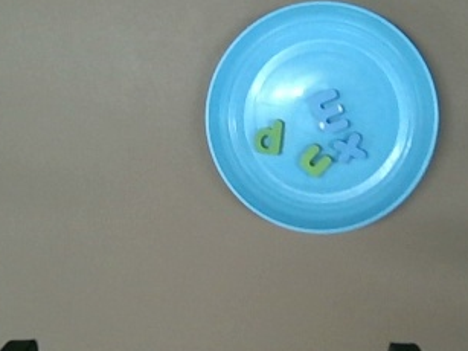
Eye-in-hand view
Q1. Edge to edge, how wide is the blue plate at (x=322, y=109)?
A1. 20.0 cm

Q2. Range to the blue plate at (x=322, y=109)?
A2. 52.5 cm

